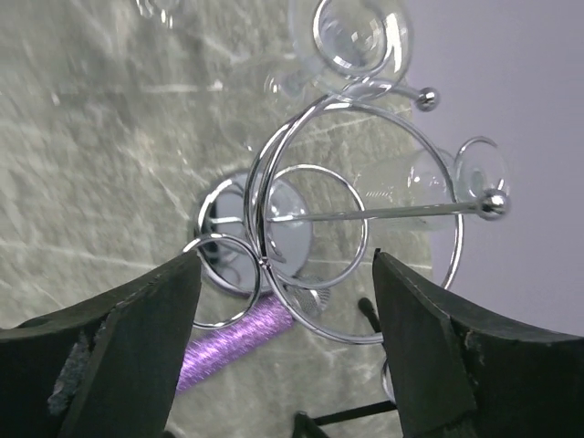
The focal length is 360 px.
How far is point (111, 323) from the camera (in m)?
0.081
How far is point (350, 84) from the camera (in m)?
0.179
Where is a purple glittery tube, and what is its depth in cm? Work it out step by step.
Pixel: (268, 319)
Opposite edges: (220, 330), (236, 358)
Size in the image = √((236 − 220)² + (358 − 330)²) = 32 px
Physical size ≈ 3.5 cm
Distance from the camera = focal length × physical size ÷ size in the image = 360 × 3.5 ÷ 32 = 39.4 cm
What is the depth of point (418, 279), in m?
0.110
